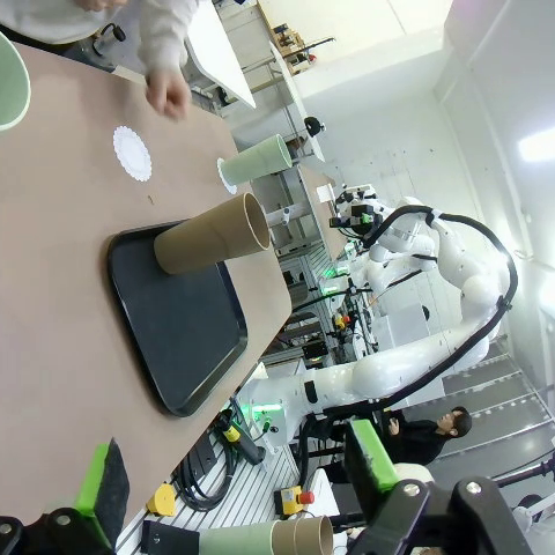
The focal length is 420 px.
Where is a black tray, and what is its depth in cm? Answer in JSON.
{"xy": [185, 320], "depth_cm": 64.0}
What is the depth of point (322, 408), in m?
1.039
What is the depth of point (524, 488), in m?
2.434
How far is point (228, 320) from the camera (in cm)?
78.0
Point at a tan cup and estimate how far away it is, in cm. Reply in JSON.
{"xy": [231, 230], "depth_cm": 55.0}
